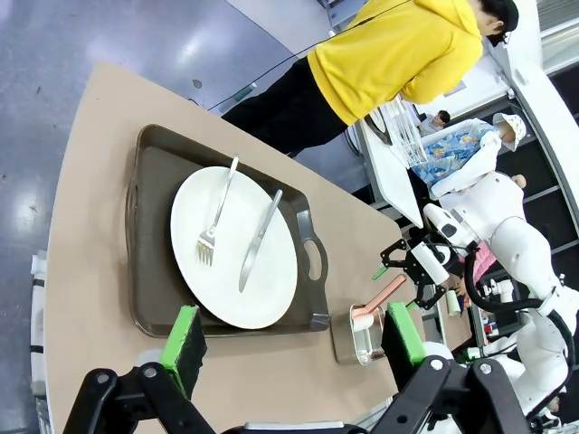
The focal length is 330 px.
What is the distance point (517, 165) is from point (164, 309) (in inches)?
208.70

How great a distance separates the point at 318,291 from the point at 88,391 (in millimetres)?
563

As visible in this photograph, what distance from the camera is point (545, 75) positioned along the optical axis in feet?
11.664

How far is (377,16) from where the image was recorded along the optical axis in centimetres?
89.4

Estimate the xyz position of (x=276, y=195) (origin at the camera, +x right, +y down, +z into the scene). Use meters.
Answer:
(-0.023, -0.047, 0.594)

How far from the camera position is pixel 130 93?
0.440 metres

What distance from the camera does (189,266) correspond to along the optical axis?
410mm

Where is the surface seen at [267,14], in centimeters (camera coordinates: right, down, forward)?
(-23.3, -222.7, 304.8)

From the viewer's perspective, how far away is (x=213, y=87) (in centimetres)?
203.7

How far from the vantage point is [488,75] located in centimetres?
429.7

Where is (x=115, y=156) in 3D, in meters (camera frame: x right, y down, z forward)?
(-0.230, -0.086, 0.389)

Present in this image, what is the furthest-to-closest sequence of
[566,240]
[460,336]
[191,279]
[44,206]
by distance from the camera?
1. [566,240]
2. [460,336]
3. [44,206]
4. [191,279]

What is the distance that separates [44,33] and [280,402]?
1.769 metres

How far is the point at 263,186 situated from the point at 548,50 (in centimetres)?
545.2

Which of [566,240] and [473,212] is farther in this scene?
[566,240]

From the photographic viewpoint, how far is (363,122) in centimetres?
146.1

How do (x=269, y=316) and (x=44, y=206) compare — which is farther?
(x=44, y=206)

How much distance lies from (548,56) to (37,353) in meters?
6.222

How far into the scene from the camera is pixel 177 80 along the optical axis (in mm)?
1766

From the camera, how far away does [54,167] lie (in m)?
1.032

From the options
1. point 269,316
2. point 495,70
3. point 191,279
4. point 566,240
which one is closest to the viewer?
point 191,279

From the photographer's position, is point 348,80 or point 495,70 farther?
point 495,70

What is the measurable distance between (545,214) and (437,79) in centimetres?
437.4
